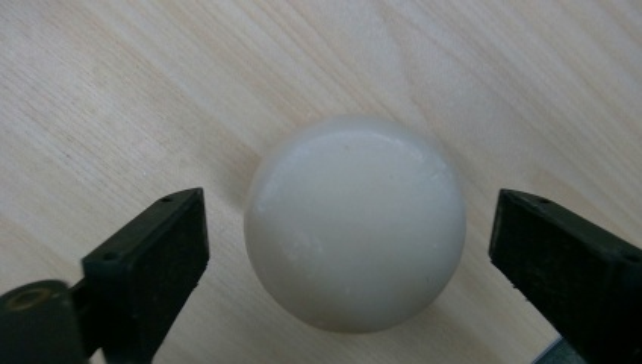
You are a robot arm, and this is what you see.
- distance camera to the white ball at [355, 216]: 9cm
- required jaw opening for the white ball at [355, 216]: 6cm
